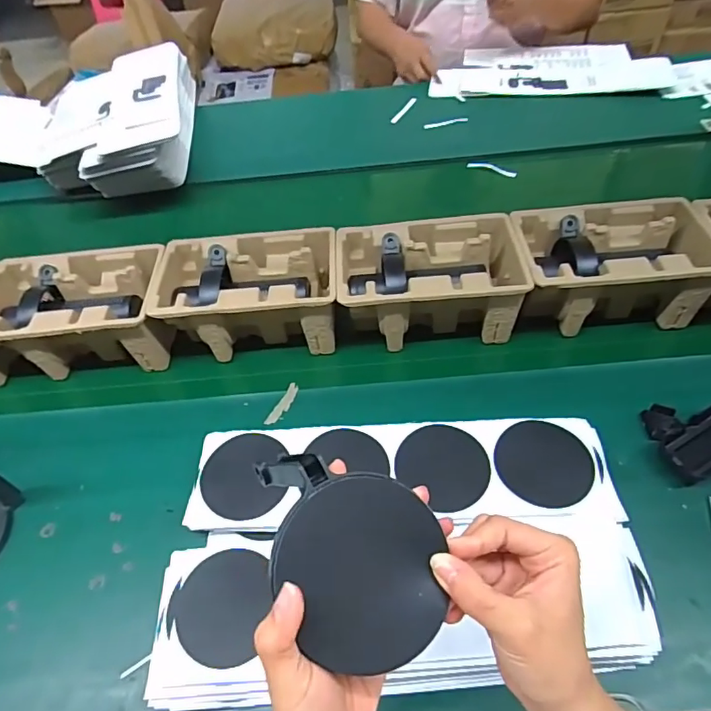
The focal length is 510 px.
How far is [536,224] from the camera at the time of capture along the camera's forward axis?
0.658m

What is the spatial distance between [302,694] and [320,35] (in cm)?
255.5

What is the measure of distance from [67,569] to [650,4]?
2.133m

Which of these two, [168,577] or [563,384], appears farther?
[563,384]

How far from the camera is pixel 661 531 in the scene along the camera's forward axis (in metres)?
0.488

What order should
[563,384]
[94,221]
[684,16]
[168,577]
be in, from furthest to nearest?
[684,16]
[94,221]
[563,384]
[168,577]

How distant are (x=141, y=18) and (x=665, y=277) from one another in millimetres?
2150

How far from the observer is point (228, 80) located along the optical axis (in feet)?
7.572

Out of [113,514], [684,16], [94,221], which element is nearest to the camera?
[113,514]

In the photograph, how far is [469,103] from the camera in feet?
3.532

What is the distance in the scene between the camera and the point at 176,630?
43.9cm

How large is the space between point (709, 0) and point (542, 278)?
86.24 inches

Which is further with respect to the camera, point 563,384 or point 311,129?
point 311,129

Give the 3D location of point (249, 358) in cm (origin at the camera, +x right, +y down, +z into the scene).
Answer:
(-14.6, 0.4, 69.4)

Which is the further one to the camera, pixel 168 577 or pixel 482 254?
pixel 482 254

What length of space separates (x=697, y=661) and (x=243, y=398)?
50.9 centimetres

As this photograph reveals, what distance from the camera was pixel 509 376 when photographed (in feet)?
2.151

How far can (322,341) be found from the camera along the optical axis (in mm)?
650

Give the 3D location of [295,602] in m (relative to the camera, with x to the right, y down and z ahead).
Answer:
(-0.029, 0.119, 0.243)

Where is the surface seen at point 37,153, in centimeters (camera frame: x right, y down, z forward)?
(-61.0, -38.8, 97.2)

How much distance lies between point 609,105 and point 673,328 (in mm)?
627

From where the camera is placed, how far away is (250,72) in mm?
2318

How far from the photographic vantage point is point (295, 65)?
232.3 centimetres
